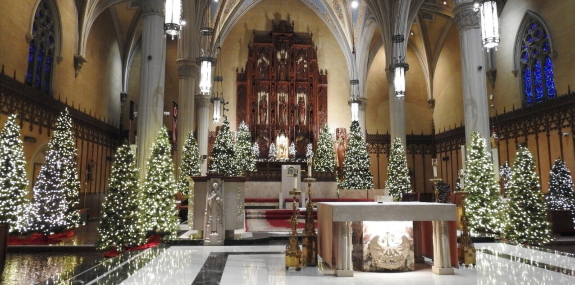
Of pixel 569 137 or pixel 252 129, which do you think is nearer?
pixel 569 137

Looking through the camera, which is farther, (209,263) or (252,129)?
(252,129)

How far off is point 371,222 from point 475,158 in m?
6.99

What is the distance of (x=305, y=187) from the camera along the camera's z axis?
653 inches

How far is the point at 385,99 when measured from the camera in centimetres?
2778

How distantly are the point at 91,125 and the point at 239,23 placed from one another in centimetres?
1267

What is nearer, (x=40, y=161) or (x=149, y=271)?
(x=149, y=271)

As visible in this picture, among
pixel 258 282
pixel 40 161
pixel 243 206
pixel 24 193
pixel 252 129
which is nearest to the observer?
pixel 258 282

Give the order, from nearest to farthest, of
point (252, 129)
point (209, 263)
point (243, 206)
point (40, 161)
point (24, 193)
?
point (209, 263), point (243, 206), point (24, 193), point (40, 161), point (252, 129)

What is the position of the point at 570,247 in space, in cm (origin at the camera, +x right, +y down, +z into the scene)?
(741, 276, 1020)

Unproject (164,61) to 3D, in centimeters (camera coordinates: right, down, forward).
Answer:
(-384, -255, 1217)

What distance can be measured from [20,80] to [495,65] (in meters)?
21.6

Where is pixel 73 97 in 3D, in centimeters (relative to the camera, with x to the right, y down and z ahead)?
(-998, -213, 1817)

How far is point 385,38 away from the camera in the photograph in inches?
771

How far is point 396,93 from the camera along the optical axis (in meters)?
13.5

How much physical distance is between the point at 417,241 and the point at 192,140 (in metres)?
12.3

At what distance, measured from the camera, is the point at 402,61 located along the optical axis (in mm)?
16391

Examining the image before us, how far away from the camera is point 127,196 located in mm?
10047

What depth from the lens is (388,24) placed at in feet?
63.6

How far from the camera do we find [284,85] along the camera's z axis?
26734 millimetres

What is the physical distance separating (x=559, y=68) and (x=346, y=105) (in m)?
13.3

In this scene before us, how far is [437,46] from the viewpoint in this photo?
26.0m

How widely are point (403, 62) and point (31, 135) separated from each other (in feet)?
49.7
